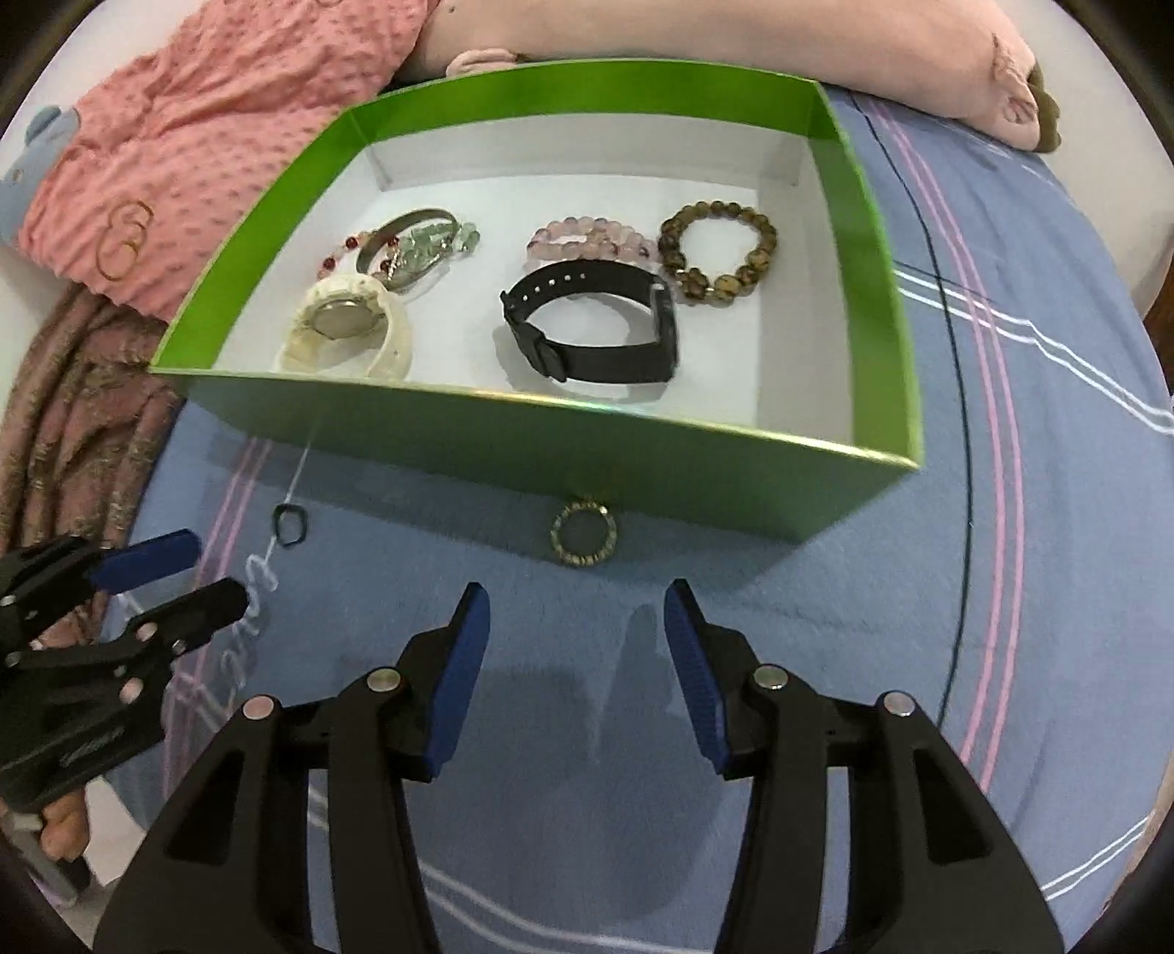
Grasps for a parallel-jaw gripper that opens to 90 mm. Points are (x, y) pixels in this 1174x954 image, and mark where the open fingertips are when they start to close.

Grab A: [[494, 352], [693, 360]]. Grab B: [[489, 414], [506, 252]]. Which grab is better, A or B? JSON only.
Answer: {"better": "A", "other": "slips"}

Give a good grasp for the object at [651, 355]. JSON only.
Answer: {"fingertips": [[484, 330], [686, 294]]}

